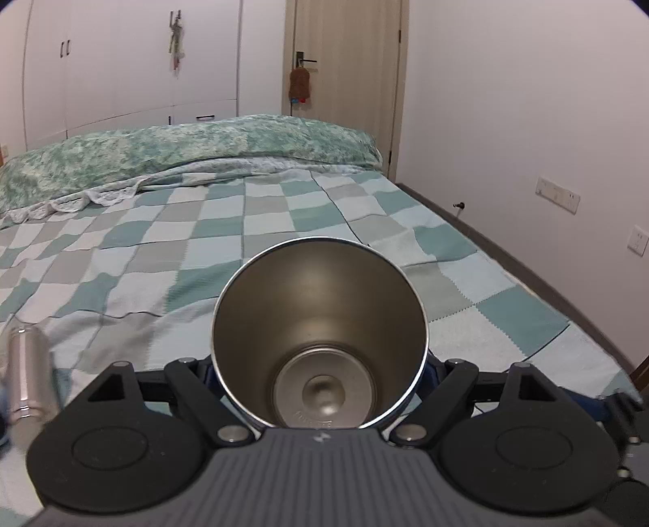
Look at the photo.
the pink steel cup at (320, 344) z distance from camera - 6 in
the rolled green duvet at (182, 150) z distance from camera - 30 in
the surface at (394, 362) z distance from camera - 5 in
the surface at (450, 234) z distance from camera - 20 in
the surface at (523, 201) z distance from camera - 49 in
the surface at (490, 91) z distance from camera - 49 in
